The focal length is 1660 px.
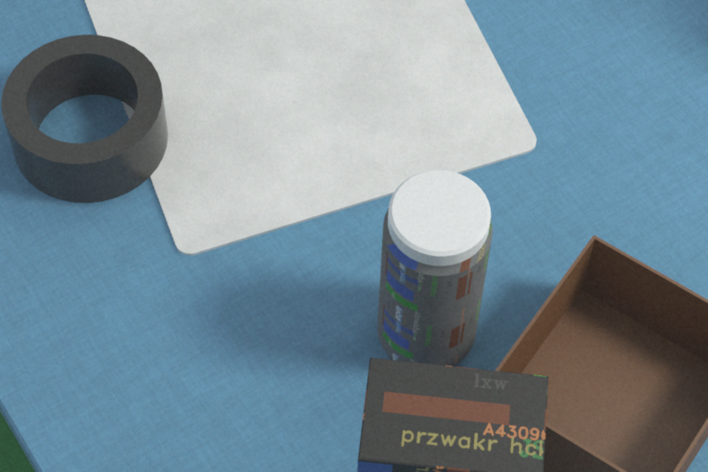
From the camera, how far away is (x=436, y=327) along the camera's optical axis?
1021 mm

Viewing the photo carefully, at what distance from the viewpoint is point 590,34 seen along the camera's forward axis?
1.229 metres

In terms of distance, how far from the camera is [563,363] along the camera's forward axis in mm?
1081

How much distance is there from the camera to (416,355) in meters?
1.055

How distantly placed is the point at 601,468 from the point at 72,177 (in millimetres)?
402

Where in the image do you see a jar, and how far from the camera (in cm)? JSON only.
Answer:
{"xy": [433, 268], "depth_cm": 96.6}

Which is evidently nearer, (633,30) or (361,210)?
(361,210)

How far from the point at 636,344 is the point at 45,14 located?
0.499 meters

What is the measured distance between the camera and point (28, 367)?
1077mm

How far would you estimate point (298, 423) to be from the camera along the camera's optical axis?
1059 mm

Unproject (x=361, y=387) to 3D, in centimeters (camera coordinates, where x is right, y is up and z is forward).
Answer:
(0.5, -9.8, 107.3)

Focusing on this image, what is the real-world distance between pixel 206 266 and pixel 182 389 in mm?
93

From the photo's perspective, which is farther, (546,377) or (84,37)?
(84,37)

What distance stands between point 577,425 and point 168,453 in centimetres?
26.1

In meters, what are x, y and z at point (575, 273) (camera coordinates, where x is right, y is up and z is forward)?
(0.142, -0.024, 1.059)

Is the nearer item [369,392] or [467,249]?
[369,392]

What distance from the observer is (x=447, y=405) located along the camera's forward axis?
86.6cm

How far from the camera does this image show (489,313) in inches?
43.43
